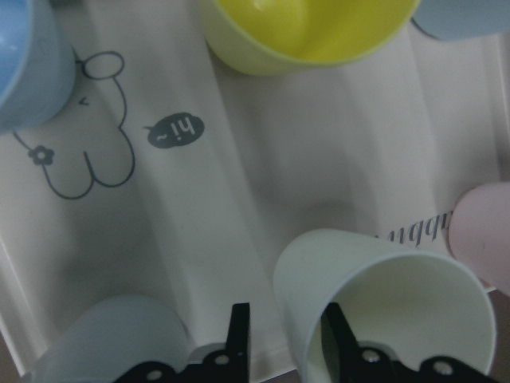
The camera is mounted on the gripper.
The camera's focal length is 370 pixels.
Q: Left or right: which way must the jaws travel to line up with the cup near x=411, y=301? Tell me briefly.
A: Right, as far as I can tell.
